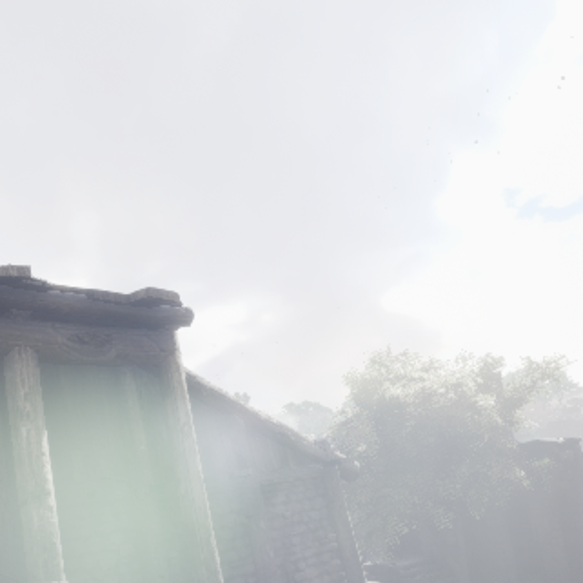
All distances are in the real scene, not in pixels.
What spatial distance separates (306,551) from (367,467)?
1406 centimetres

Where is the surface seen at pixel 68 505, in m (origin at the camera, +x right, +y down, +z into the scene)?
(-3.73, 3.61, 9.18)

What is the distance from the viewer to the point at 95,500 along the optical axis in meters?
9.44

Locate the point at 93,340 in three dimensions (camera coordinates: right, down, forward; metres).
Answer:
(-2.83, 0.78, 8.33)

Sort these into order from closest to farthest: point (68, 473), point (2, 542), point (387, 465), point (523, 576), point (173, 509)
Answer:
point (2, 542)
point (68, 473)
point (173, 509)
point (387, 465)
point (523, 576)

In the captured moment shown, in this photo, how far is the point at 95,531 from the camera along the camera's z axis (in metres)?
9.26

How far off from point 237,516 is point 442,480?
49.3 feet

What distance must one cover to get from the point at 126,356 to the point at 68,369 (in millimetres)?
2201

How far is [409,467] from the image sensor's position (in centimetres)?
2395

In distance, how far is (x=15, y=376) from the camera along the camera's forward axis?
24.4 ft

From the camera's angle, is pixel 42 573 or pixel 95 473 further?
pixel 95 473

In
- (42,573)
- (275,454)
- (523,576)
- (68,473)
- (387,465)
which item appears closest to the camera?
(42,573)

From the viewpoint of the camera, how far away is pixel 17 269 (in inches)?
276

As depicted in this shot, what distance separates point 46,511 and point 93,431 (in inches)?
124

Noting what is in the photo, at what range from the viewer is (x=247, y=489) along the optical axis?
1139 centimetres

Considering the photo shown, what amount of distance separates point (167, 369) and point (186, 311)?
978 millimetres

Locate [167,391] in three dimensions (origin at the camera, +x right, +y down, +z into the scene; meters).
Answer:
(-1.91, 1.61, 8.86)

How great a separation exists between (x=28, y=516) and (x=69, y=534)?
2.53 m

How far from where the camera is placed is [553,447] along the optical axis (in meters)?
25.7

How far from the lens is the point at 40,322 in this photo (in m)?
7.93

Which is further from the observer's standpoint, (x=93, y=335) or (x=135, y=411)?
(x=135, y=411)

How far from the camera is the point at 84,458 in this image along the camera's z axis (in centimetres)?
968

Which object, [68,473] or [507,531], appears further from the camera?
[507,531]
